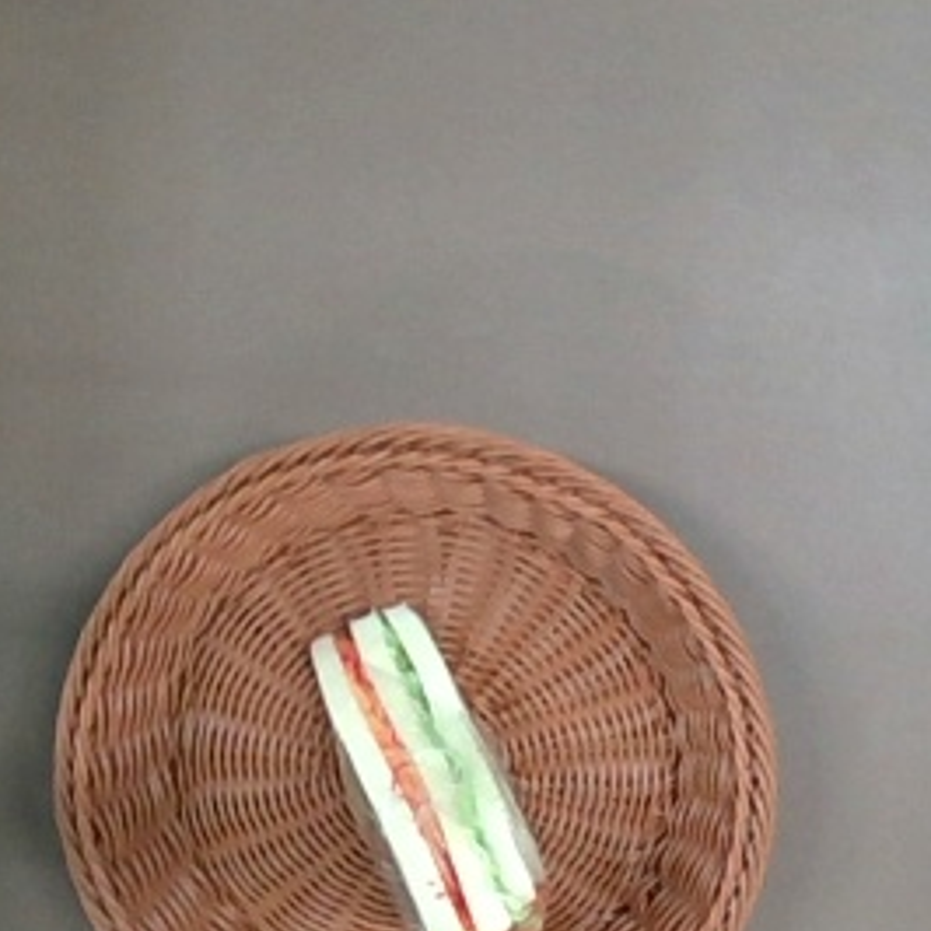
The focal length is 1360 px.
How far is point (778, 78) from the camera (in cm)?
55.4
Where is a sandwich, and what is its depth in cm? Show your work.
Pixel: (428, 782)
Endpoints: (369, 814), (493, 756)
Size in the image = √((493 − 369)² + (814 − 756)²) = 137 px
Real size ≈ 5.1 cm
Distance = focal length × real size / size in the image = 1360 × 5.1 / 137 = 50.6 cm
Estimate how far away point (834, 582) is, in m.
0.591
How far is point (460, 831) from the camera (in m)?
0.501
